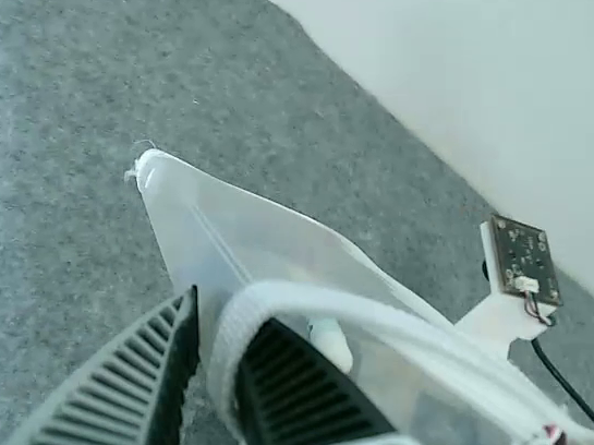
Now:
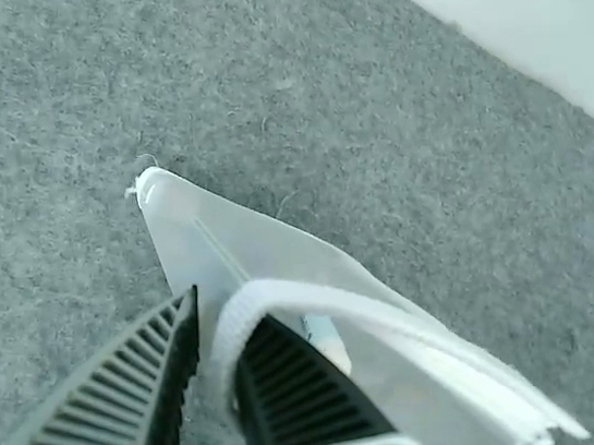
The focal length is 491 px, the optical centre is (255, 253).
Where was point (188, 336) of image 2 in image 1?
on the gripper
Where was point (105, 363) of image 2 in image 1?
on the gripper
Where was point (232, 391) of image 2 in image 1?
on the gripper
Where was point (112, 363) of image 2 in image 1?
on the gripper
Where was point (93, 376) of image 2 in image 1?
on the gripper
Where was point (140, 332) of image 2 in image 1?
on the gripper
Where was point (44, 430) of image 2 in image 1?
on the gripper
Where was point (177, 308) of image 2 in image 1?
on the gripper
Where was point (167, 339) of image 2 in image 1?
on the gripper
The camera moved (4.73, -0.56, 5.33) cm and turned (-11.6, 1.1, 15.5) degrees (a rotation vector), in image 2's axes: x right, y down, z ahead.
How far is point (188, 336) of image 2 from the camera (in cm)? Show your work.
Match in image 1: it moves with the camera, so can't triangulate
Estimated depth ≈ 11.9 cm
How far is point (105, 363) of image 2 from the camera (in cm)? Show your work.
Match in image 1: it moves with the camera, so can't triangulate
Estimated depth ≈ 10.0 cm
